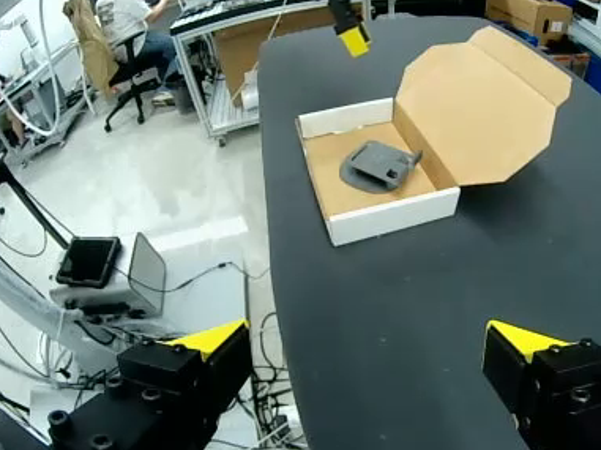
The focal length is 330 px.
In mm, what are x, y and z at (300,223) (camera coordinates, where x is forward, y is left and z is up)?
(380, 0, 2)

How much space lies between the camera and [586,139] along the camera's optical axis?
0.380m

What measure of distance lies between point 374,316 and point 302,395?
9.9 cm

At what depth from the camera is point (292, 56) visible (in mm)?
695

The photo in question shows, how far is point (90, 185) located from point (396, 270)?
7.157ft

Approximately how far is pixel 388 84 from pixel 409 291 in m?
0.406

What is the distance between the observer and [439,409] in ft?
0.746

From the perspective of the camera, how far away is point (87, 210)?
5.614ft

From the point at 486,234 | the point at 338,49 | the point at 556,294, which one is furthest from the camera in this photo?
the point at 338,49

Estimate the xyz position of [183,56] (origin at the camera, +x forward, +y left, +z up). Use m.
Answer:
(1.394, 0.601, 0.789)

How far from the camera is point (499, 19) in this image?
1642mm

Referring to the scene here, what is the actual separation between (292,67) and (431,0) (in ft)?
6.240

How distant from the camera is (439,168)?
1.162 feet

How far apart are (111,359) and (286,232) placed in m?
0.942

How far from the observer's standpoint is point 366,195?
387 mm

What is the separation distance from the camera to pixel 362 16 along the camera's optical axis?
4.503 feet

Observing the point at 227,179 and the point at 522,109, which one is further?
the point at 227,179

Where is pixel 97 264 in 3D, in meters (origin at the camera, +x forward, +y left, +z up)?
(0.949, 0.683, -0.139)

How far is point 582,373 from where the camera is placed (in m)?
0.052

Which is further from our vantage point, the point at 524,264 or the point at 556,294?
the point at 524,264

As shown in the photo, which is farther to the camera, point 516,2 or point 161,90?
point 161,90

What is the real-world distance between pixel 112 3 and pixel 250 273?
7.472ft

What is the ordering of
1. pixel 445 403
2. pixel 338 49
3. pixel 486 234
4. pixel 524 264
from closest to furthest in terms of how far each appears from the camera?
pixel 445 403
pixel 524 264
pixel 486 234
pixel 338 49
